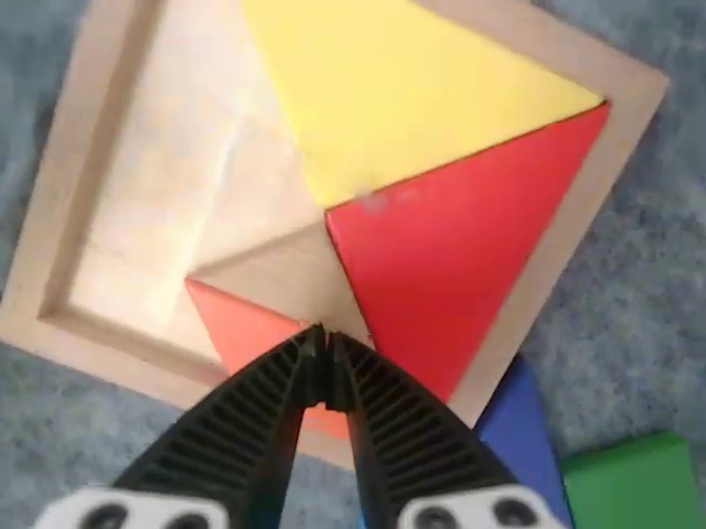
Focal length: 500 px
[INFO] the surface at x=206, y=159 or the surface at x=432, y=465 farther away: the surface at x=206, y=159
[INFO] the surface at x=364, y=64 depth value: 10.9 cm
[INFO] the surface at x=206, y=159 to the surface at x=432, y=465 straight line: 8.3 cm
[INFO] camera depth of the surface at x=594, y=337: 13.5 cm
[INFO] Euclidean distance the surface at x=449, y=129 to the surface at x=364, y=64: 2.3 cm
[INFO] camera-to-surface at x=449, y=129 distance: 11.2 cm
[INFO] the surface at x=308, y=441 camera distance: 13.1 cm
